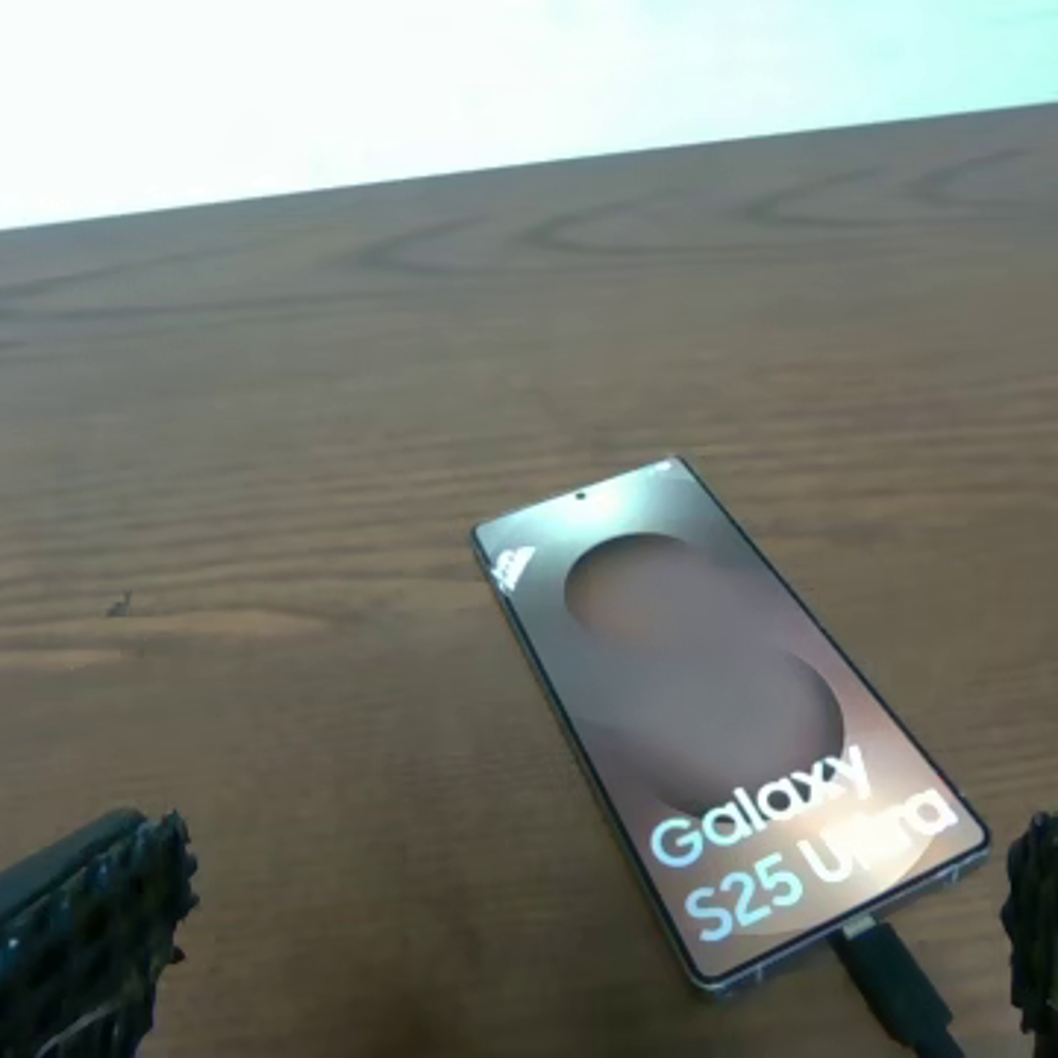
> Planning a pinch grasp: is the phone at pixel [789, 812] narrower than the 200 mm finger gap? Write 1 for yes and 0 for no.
1
